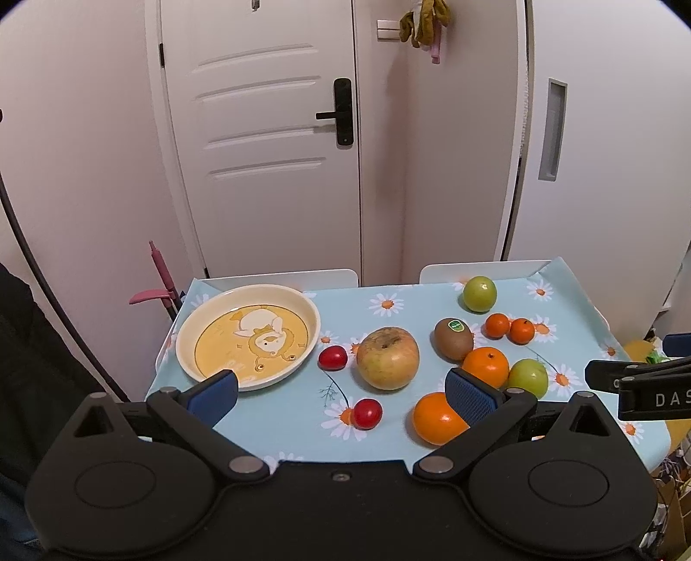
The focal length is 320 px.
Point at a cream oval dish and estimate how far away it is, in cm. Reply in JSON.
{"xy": [258, 332], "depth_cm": 44.9}
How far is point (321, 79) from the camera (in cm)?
100.7
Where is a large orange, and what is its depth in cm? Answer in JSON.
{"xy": [486, 363], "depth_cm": 33.9}
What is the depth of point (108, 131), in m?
0.730
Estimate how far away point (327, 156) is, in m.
1.202
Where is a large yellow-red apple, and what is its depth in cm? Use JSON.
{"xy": [389, 353], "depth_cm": 33.7}
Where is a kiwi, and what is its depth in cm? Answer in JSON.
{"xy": [454, 339], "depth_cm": 38.6}
